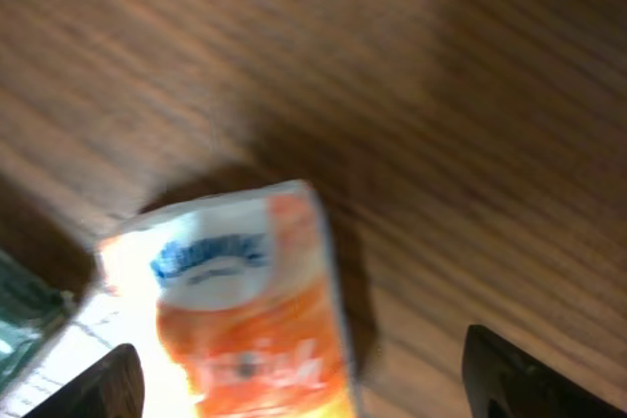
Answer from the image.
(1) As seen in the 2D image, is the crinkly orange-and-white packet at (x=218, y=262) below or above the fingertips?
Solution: above
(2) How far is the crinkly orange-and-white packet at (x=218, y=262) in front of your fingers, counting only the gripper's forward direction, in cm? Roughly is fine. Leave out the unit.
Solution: 2
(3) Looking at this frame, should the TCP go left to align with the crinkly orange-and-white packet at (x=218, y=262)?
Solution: yep
